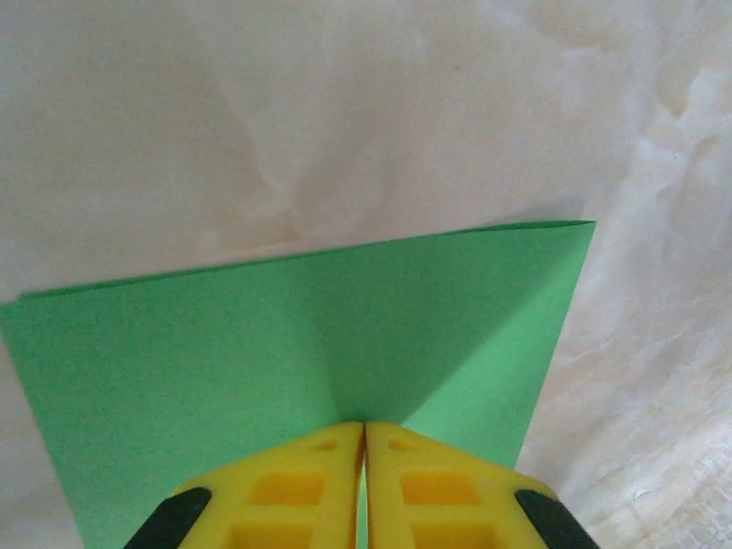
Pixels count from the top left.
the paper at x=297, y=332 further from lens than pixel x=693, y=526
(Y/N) N.
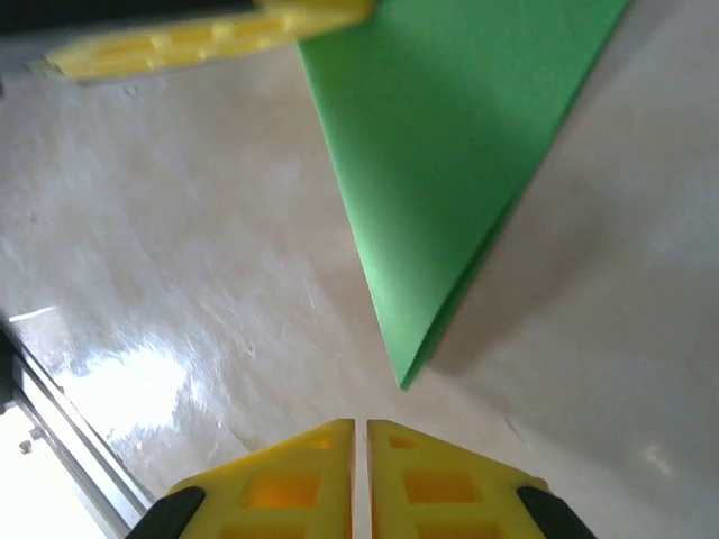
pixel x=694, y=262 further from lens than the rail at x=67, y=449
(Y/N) N.
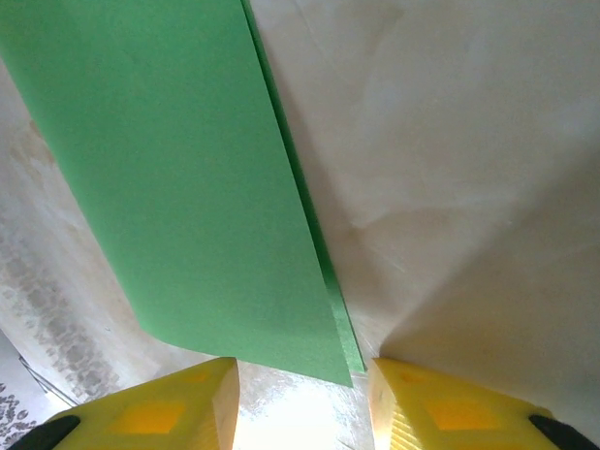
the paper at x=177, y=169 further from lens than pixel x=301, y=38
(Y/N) Y.
